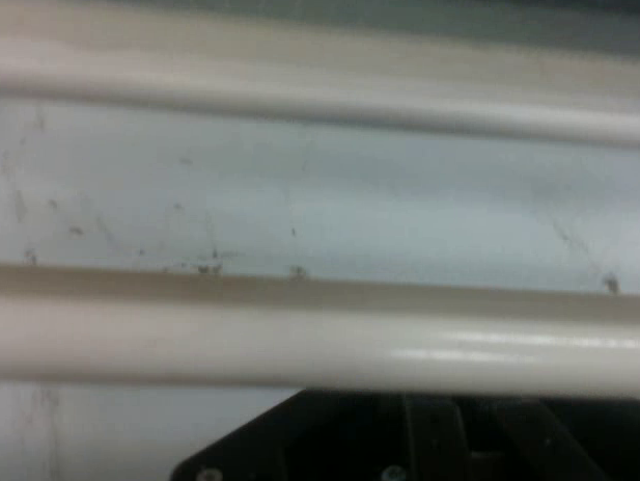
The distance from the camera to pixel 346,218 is 10.3 inches.
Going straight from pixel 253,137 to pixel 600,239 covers 6.1 inches.
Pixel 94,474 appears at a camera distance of 8.3 inches.
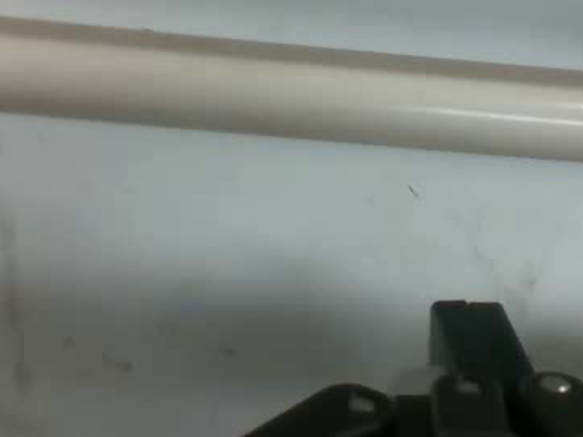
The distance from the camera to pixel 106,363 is 11.2 inches.
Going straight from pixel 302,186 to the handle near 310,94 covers 4.4 inches.
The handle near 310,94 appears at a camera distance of 7.8 inches.
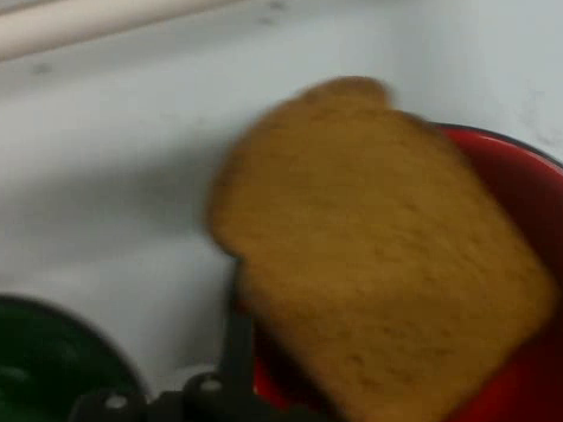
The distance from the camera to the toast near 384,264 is 10.5 inches.
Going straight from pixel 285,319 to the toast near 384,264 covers 1.7 inches.
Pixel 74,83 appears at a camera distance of 14.7 inches.
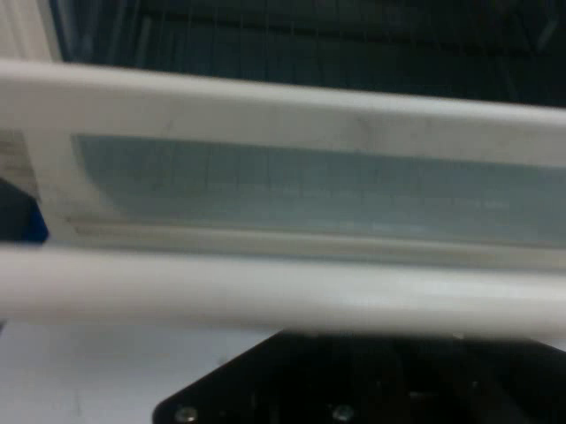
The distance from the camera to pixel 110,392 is 13.7 inches.
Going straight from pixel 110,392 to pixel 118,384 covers 0.3 inches.
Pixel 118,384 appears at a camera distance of 13.8 inches.
